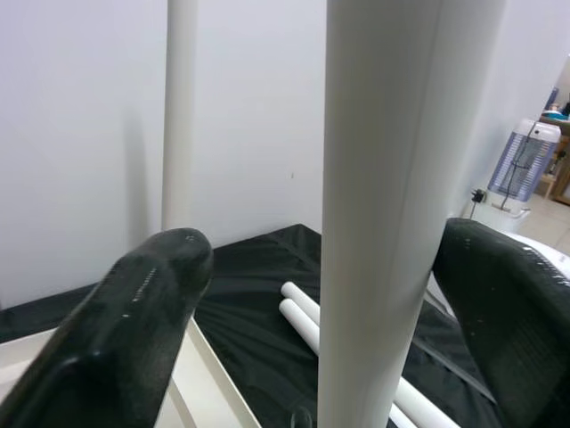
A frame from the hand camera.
The 3D distance between the point at (272,326) and the point at (488,286) comes to 449 mm.
The 3D distance between the point at (157,316) and the leg at (392,177) comes to 51 mm.
The 3D distance between the point at (356,405) and the point at (383,242) comes to 56 mm.
The 3D distance between the point at (363,116) and the point at (223,407) comes to 371 mm.
Between the leg at (392,177) and the point at (223,407), the lens is nearest to the leg at (392,177).
The z-distance from the camera to the point at (488,286) is 74 mm.
Relative to the camera, the point at (272,326) sits at a depth of 496 mm.
The point at (383,242) lies at roughly 76 mm from the camera.
